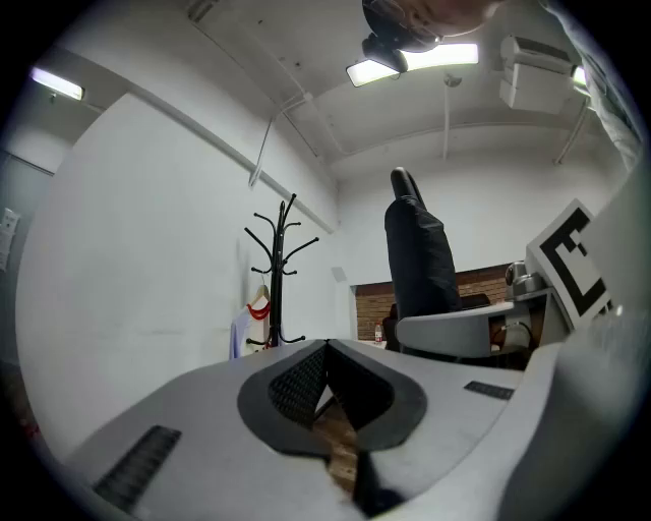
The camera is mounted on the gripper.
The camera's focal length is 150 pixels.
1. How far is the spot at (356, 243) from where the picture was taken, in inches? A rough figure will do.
84 in.
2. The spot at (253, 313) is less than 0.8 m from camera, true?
Yes
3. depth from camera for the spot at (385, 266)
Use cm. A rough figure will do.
Depth: 187 cm.
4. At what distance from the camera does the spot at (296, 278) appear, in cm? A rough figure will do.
I'd say 138 cm.
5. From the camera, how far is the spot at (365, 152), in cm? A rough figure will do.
The depth is 196 cm.
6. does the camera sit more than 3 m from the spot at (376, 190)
No
